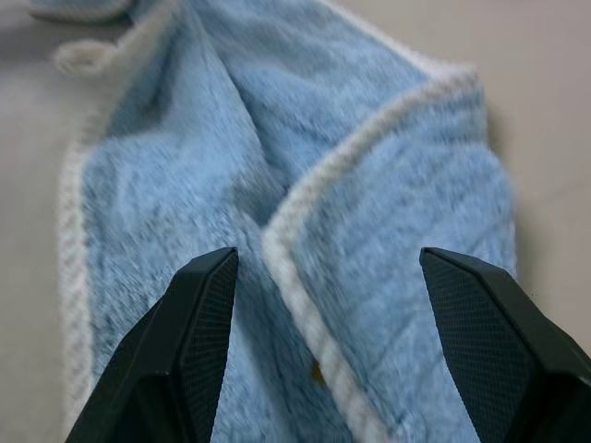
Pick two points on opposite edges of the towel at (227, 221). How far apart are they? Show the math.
Physical size: about 15.2 cm
Opposite edges: (59, 221), (512, 221)
Size in the image = 512 - 59 = 453 px
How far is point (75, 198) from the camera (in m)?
0.130
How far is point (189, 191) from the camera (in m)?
0.121
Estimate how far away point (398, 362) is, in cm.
9.5
